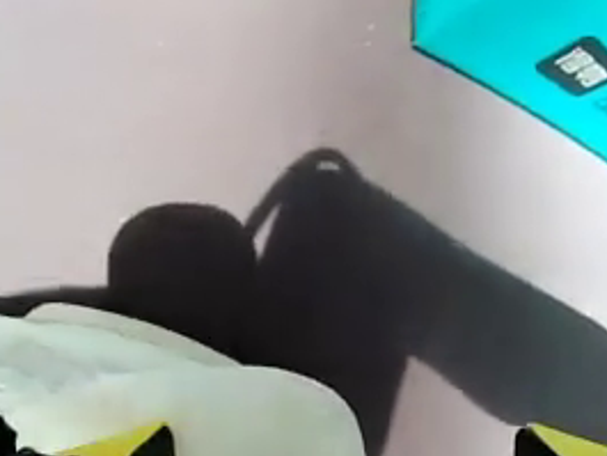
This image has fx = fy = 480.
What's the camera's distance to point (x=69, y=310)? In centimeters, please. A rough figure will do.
19 centimeters or so.
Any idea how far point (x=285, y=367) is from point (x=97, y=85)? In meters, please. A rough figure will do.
approx 0.17 meters
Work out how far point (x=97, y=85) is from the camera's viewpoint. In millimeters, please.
220 millimeters.
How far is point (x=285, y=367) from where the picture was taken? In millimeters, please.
Looks like 232 millimeters.
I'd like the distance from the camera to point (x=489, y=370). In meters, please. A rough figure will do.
It's 0.29 meters away.
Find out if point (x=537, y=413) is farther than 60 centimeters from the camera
No.
